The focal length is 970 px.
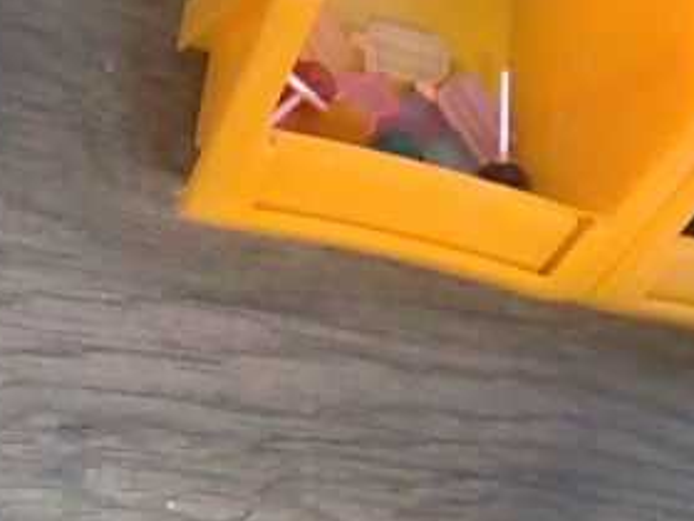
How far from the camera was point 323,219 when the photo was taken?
24.4cm

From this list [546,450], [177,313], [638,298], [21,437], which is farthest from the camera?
[546,450]

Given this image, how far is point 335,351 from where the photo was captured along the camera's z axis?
0.915 ft

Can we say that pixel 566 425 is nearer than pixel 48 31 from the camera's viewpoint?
No

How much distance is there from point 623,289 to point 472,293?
1.75 inches

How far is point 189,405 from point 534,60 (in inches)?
5.85

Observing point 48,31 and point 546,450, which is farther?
point 546,450

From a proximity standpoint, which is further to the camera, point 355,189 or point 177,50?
point 177,50

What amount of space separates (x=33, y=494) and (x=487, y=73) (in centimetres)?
18.5

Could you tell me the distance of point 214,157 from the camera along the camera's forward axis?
0.221m

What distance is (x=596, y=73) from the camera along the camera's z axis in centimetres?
28.2

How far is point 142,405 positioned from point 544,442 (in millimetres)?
132

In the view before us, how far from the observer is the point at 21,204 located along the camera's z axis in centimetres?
23.9

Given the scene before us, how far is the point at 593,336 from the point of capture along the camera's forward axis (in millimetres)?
328

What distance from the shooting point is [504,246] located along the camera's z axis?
0.872 feet

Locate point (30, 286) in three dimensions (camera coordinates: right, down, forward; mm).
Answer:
(-80, 7, 238)

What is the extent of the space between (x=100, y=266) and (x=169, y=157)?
36 mm

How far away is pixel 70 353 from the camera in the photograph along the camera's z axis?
24.0 centimetres

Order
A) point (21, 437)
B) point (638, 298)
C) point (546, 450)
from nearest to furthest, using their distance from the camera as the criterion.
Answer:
point (21, 437), point (638, 298), point (546, 450)

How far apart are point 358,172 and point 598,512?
150 millimetres

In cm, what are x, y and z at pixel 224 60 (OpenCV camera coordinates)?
(-3.1, -4.9, 23.8)

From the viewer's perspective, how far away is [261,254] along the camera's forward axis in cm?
27.1

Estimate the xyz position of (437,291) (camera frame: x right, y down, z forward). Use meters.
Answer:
(0.026, 0.009, 0.299)
